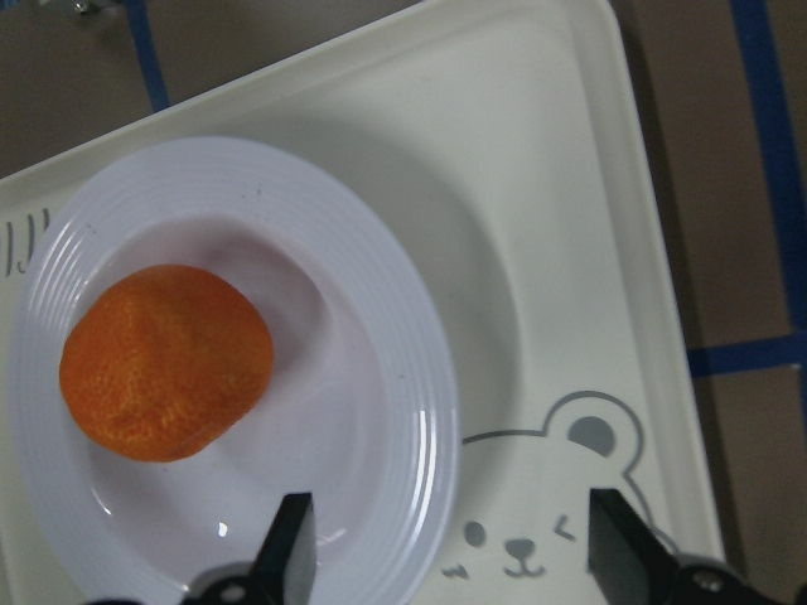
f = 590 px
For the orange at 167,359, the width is 75mm.
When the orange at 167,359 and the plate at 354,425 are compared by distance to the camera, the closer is the orange.
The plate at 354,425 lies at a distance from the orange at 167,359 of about 79mm.
